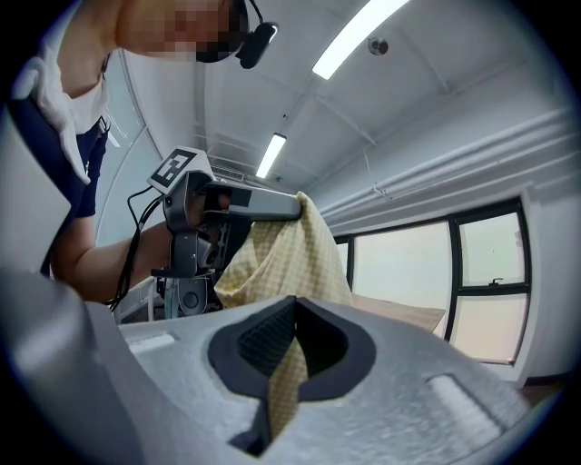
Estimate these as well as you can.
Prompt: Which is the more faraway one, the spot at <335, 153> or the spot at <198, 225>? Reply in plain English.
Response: Of the spot at <335, 153> and the spot at <198, 225>, the camera is farther from the spot at <335, 153>.

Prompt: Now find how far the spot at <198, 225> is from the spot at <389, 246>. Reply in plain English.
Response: The segment joining the spot at <389, 246> and the spot at <198, 225> has a length of 2.58 m.

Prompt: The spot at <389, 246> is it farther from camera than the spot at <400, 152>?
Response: Yes.

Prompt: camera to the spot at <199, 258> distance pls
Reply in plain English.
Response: Looking through the camera, the spot at <199, 258> is about 0.13 m away.

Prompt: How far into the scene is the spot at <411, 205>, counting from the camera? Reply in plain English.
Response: The estimated depth of the spot at <411, 205> from the camera is 1.51 m.

